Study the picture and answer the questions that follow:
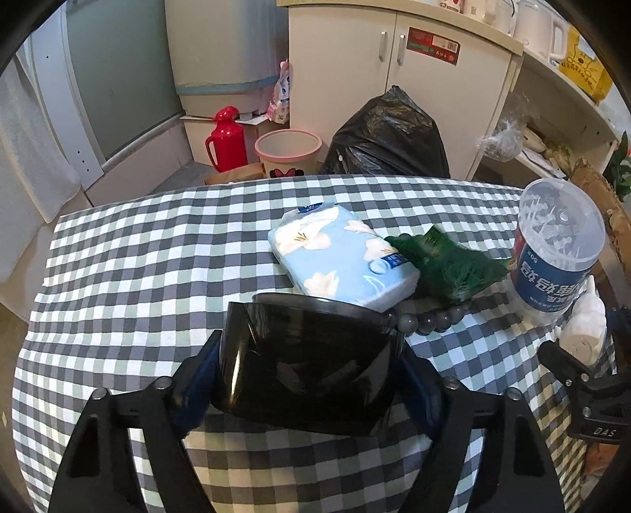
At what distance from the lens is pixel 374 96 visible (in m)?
0.594

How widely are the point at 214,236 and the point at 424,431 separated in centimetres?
15.7

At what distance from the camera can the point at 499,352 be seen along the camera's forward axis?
0.109 meters

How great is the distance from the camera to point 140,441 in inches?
3.17

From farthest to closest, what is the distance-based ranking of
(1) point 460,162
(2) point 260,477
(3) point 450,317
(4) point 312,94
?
(4) point 312,94
(1) point 460,162
(3) point 450,317
(2) point 260,477

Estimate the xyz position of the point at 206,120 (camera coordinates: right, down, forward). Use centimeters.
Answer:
(-43.4, -65.4, 84.5)

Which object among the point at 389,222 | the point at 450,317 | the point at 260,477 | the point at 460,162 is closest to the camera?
the point at 260,477

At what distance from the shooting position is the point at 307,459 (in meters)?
0.085

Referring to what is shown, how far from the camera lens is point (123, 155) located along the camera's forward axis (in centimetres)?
75.1

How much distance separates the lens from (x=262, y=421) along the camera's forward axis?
0.249 ft

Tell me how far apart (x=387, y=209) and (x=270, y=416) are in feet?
0.523

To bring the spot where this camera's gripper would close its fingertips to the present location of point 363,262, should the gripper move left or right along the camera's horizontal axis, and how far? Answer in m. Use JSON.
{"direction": "right", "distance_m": 0.027}

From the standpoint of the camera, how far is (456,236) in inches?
6.39

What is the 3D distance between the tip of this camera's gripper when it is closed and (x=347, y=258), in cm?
4.8

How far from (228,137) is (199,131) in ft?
1.197

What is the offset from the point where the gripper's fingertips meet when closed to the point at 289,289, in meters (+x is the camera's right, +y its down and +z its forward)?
(-0.009, -0.024, 0.004)

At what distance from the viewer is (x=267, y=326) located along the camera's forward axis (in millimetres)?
86

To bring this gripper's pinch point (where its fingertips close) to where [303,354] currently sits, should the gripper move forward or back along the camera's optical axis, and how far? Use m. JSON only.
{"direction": "back", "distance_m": 0.049}

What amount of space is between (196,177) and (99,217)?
103.0 centimetres

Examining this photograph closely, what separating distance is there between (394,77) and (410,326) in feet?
2.437

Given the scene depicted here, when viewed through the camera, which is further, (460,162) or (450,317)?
(460,162)

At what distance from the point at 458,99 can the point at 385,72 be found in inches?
8.95

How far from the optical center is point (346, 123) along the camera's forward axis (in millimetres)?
636

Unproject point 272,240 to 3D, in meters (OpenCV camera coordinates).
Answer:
(-0.019, -0.017, 0.136)

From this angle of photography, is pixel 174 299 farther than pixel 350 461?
Yes

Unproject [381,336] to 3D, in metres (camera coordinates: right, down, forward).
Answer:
(0.029, 0.025, 0.088)

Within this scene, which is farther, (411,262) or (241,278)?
(241,278)
